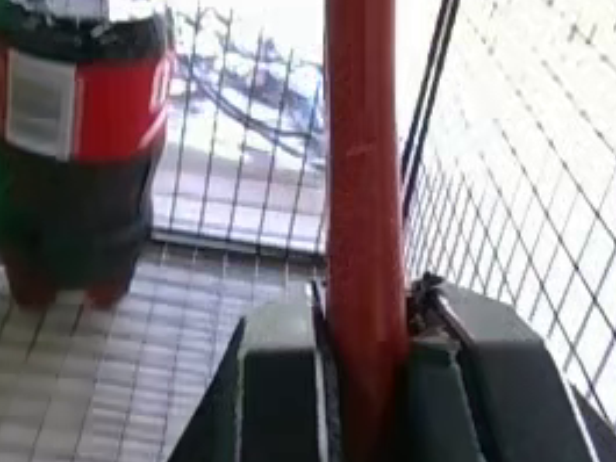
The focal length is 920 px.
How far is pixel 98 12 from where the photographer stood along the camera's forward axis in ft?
0.906

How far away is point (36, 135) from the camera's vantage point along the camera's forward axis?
0.941 ft

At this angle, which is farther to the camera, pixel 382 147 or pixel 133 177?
pixel 133 177

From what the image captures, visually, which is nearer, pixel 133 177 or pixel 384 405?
pixel 384 405

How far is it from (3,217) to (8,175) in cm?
1.7

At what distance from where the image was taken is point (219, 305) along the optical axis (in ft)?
1.173

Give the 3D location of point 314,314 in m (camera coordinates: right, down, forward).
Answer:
(0.000, 0.008, 0.083)

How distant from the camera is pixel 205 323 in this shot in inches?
13.70

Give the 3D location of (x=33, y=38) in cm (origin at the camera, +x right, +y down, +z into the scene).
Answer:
(-8.4, -5.9, 27.5)

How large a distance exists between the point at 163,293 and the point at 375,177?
0.941ft

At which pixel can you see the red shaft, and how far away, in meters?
(363, 112), 0.079 meters

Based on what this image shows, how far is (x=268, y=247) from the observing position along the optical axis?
38.9 centimetres

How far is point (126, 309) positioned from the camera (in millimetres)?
344

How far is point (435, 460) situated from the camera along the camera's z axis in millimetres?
66

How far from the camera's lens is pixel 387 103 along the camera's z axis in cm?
8.0

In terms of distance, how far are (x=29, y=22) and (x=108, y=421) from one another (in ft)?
0.419

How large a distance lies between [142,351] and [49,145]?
0.273 feet
